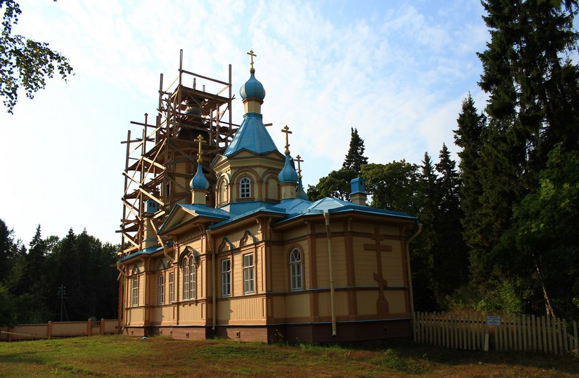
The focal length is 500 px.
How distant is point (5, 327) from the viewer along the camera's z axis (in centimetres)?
3000

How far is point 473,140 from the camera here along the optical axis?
1231 inches

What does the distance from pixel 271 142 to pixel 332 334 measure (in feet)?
32.2

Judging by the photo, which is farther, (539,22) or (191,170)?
(191,170)

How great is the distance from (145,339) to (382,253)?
11550 mm

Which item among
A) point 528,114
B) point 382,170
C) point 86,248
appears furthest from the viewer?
point 86,248

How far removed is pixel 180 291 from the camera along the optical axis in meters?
21.5

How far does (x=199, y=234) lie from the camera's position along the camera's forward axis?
2002 cm

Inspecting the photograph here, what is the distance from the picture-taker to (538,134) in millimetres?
18609

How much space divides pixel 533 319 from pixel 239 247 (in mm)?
9626

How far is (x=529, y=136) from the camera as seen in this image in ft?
62.4

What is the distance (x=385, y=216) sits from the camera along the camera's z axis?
16.5 metres

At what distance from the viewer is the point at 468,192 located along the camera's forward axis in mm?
28125

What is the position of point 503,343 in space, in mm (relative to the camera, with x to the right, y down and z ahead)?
(5749, 4163, 13594)

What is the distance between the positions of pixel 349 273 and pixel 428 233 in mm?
18383

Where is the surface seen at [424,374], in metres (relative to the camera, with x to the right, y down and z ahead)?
(3.05, 4.22, 11.45)

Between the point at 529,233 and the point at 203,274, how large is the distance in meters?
11.6

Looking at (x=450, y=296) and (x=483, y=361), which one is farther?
(x=450, y=296)

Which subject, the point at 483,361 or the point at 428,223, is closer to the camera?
the point at 483,361

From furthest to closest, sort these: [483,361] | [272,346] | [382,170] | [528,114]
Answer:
[382,170] → [528,114] → [272,346] → [483,361]

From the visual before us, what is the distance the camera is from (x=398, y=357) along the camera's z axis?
1300 cm

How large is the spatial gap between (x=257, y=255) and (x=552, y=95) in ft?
40.4

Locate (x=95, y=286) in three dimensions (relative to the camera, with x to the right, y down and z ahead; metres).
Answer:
(-24.03, 12.08, 62.62)
